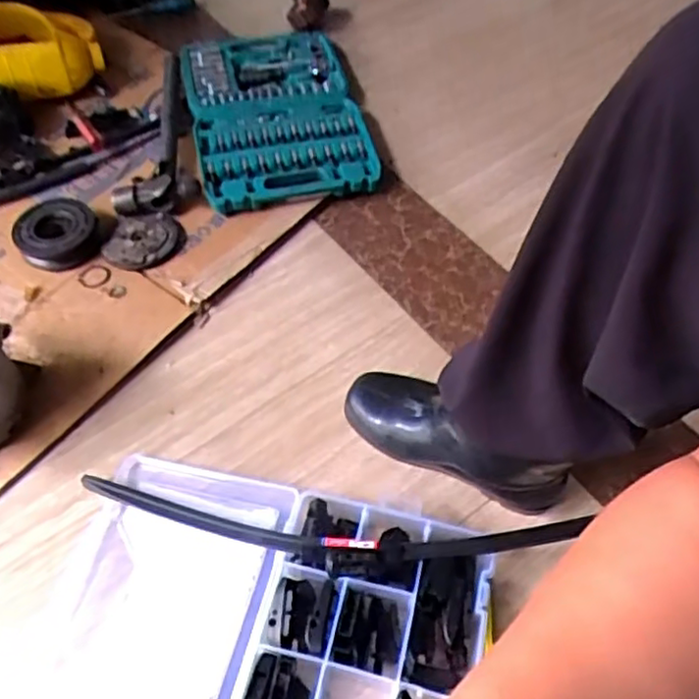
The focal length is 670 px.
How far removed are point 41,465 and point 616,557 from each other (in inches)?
24.71

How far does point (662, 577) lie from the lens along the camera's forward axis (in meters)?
0.294

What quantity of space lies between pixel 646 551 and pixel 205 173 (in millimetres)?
792

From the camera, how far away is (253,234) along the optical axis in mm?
910

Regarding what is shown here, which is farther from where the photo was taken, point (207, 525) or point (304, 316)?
point (304, 316)

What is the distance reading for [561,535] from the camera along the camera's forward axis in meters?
0.650

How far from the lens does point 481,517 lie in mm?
707

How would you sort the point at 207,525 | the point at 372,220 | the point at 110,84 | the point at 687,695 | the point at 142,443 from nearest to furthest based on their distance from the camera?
the point at 687,695 < the point at 207,525 < the point at 142,443 < the point at 372,220 < the point at 110,84

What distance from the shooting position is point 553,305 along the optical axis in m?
0.448

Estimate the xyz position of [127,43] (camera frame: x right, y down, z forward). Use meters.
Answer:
(-0.346, -0.476, 1.041)

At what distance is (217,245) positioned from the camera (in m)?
0.886

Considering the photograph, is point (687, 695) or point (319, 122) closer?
point (687, 695)

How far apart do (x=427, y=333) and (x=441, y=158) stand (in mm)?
337

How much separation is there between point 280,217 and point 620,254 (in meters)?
0.601

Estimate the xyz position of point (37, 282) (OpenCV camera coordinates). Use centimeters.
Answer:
(-40.2, -8.7, 86.2)

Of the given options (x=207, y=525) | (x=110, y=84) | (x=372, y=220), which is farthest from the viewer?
(x=110, y=84)

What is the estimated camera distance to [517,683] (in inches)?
10.50

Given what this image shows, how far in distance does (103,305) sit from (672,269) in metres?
0.675

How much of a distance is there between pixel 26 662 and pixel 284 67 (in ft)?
2.821

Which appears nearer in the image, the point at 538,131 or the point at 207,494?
the point at 207,494

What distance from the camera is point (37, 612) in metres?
0.658

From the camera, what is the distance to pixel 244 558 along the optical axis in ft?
2.167

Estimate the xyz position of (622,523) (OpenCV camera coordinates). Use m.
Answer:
(0.135, 0.086, 0.330)
